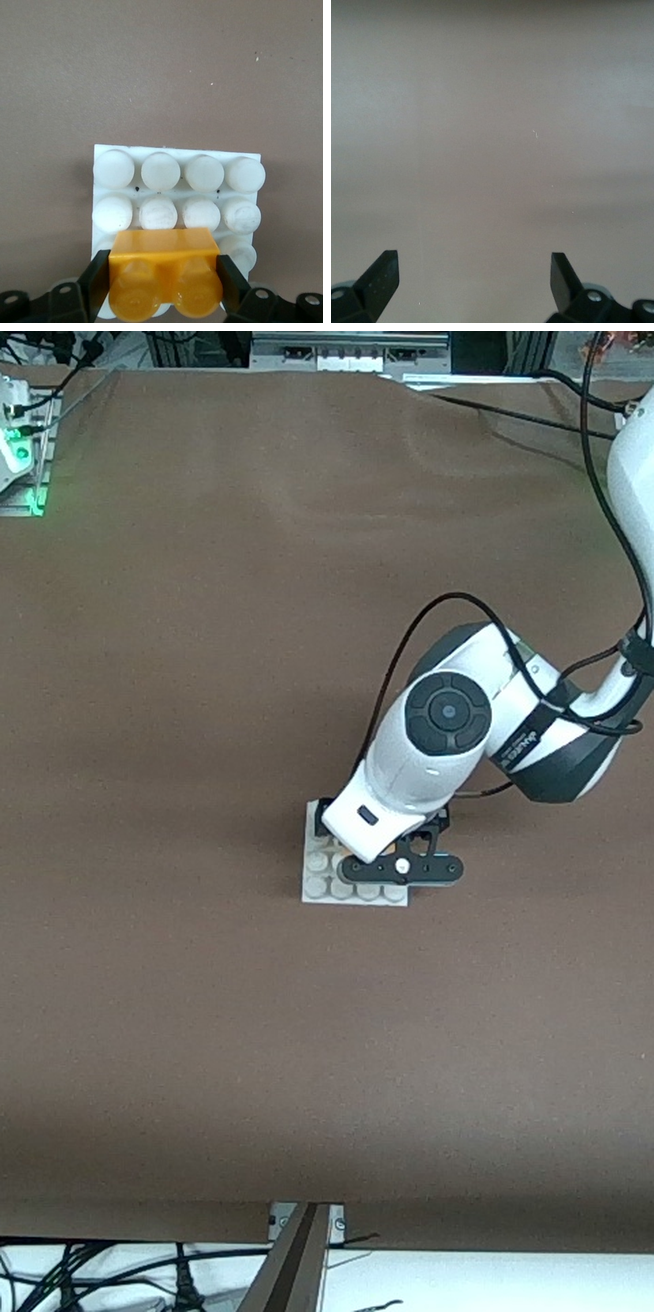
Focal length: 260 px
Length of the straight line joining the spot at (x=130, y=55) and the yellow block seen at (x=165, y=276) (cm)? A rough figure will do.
15
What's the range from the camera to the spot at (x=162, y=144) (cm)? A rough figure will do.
20
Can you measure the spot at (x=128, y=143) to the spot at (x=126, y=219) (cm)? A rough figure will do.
6
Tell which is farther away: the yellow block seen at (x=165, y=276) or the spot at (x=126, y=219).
spot at (x=126, y=219)
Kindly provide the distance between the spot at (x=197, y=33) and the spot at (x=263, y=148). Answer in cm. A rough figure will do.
10
